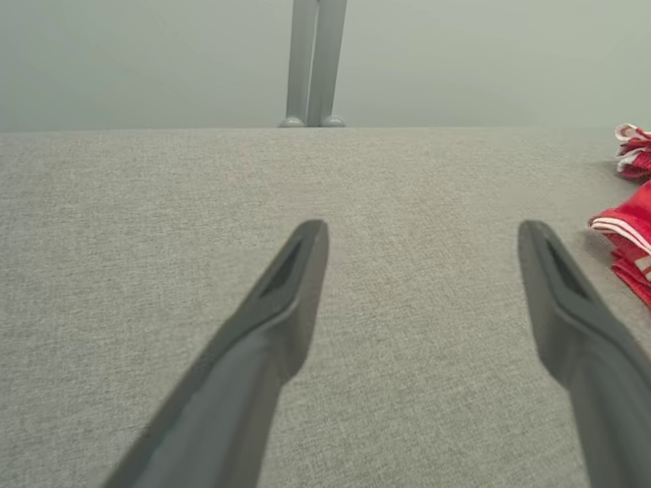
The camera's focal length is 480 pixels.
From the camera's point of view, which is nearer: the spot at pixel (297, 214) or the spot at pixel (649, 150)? Of the spot at pixel (649, 150) and the spot at pixel (297, 214), the one nearer the lens is the spot at pixel (297, 214).
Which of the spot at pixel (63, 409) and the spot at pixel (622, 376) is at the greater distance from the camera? Given the spot at pixel (63, 409) and the spot at pixel (622, 376), the farther one from the lens is the spot at pixel (63, 409).
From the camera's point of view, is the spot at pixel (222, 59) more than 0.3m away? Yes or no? Yes.
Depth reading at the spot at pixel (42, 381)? The z-distance from the camera to the spot at pixel (42, 381) is 0.212m.
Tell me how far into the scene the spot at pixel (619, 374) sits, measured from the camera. The spot at pixel (619, 374) has a depth from the camera of 0.065m.
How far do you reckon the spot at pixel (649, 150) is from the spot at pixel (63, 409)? Between the spot at pixel (649, 150) and the spot at pixel (63, 409), the distance is 0.468m.
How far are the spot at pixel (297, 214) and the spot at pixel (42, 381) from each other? Taking depth into account, the spot at pixel (297, 214) and the spot at pixel (42, 381) are 0.158m apart.
